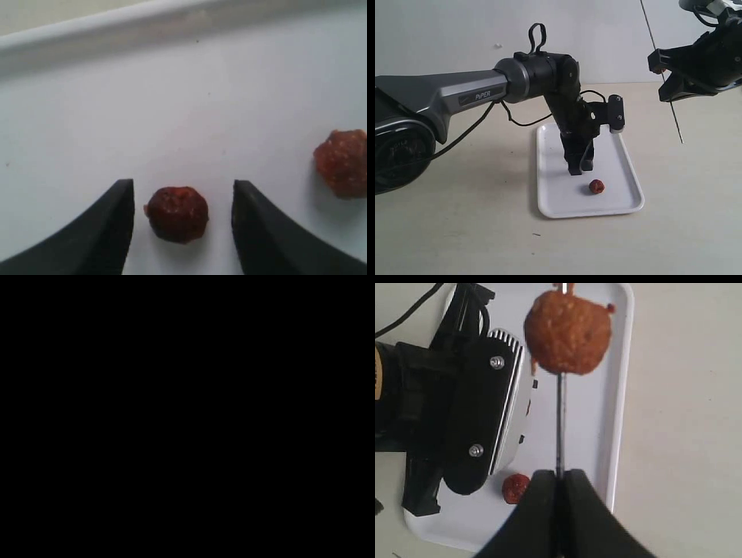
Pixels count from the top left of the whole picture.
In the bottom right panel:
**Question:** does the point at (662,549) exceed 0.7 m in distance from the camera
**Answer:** no

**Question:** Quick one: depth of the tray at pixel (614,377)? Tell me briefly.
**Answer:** It's roughly 0.328 m from the lens.

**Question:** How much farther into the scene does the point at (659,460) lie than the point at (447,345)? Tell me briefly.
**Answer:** The point at (659,460) is farther by 0.107 m.

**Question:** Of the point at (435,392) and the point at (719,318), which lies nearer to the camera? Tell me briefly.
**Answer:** That would be the point at (435,392).

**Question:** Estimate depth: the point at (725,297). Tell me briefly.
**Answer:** Around 0.312 m.

